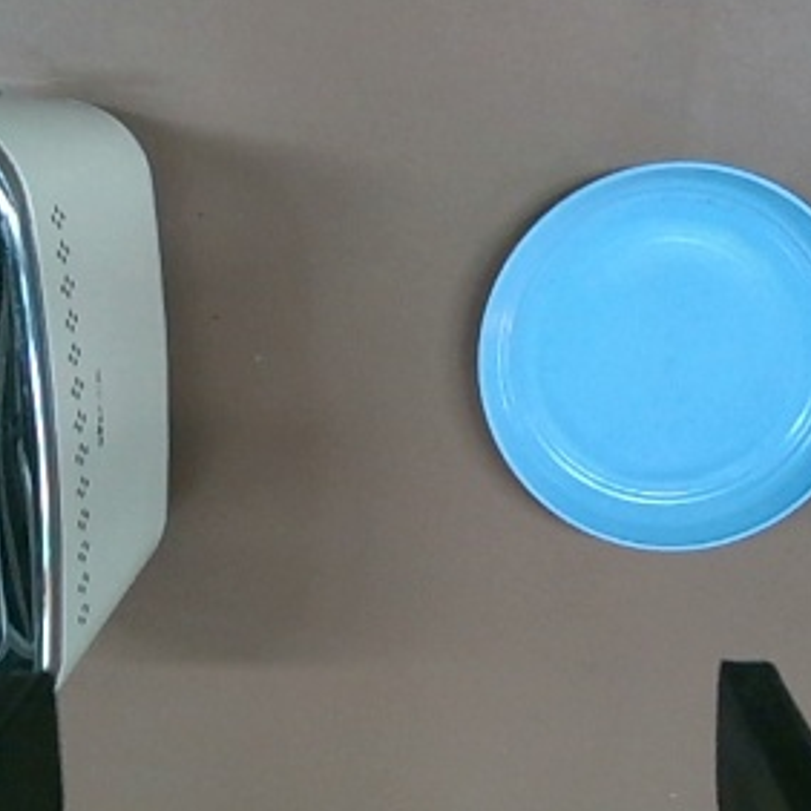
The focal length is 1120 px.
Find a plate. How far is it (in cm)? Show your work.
Position in the image: (677, 352)
Opposite edges: (677, 162), (677, 547)
Span in pixels = 547 - 162 = 385 px
Real span ≈ 19.7 cm
Distance from the camera = focal length * real span / span in pixels = 1120 * 19.7 / 385 = 57.3 cm
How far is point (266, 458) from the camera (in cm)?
58.3
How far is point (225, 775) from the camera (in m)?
0.609
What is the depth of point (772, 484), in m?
0.572
